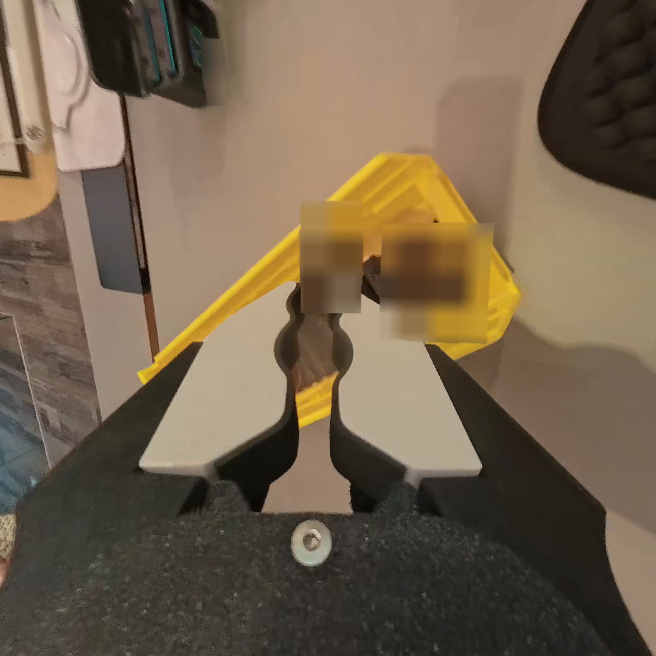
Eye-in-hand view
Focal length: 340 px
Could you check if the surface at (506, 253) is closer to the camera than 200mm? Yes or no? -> no
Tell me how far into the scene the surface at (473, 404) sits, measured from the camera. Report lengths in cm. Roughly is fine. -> 8cm
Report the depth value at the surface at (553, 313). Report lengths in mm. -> 237mm
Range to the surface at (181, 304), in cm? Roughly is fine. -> 41cm
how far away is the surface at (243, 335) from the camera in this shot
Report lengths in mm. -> 96mm
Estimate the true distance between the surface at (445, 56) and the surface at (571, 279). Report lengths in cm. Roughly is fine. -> 17cm
